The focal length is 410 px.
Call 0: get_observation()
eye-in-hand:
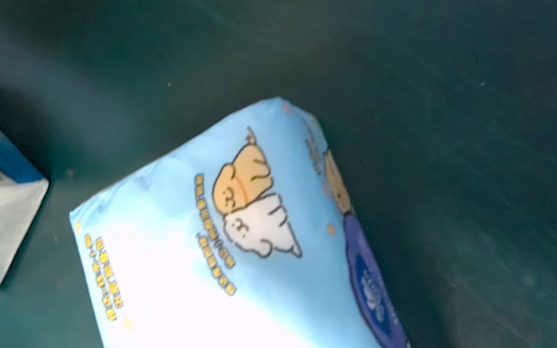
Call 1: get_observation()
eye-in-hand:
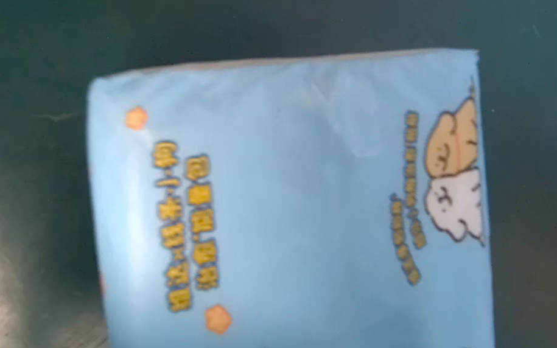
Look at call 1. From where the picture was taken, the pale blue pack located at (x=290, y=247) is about 8.8 cm away.
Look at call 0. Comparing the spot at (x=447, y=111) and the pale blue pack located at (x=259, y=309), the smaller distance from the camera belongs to the pale blue pack located at (x=259, y=309).
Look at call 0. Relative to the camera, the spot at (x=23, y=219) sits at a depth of 23.6 cm.
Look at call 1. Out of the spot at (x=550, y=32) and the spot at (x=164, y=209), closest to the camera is the spot at (x=164, y=209).
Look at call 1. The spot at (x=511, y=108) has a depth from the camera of 19.6 cm.
